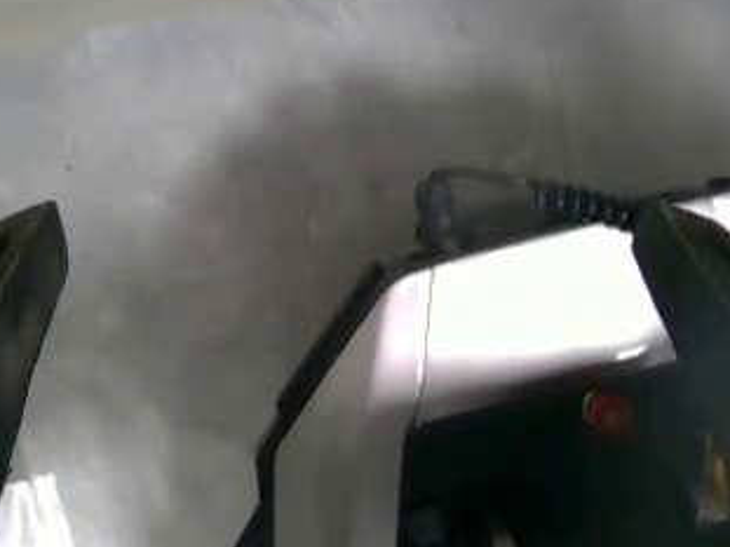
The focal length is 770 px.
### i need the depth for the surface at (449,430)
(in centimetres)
Its depth is about 50.7 cm.

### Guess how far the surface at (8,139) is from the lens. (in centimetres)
Roughly 63.4 cm.

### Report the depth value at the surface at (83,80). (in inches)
Somewhere near 24.9 in.

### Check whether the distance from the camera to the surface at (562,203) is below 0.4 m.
no

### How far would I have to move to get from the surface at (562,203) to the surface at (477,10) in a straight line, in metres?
approx 0.241 m

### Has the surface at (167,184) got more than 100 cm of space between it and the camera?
no

